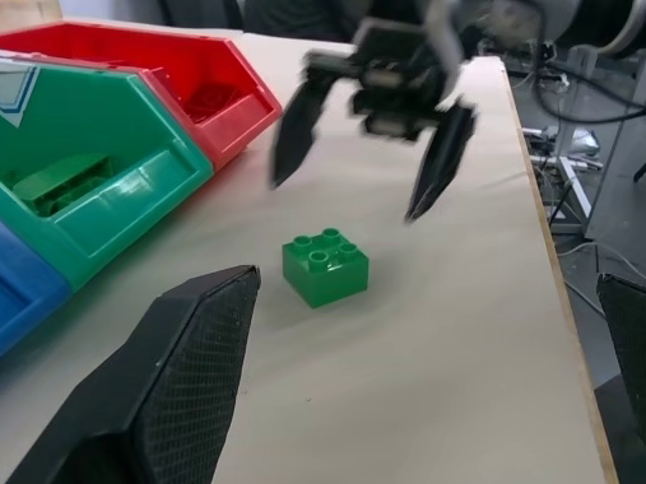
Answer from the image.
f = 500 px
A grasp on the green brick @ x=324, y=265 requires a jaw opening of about 41 millimeters.
